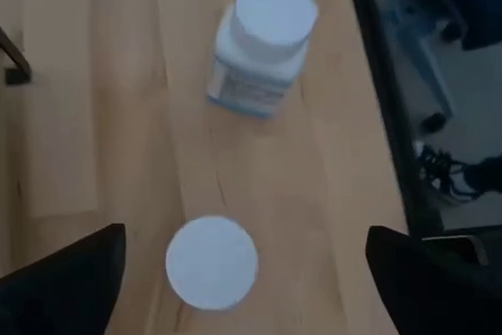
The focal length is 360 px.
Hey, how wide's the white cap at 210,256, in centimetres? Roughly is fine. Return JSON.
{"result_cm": 4}
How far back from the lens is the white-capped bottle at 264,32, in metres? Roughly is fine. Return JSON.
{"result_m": 0.16}
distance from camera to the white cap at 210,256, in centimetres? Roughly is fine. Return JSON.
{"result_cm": 14}
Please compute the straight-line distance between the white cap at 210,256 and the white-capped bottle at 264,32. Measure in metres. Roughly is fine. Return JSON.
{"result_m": 0.10}
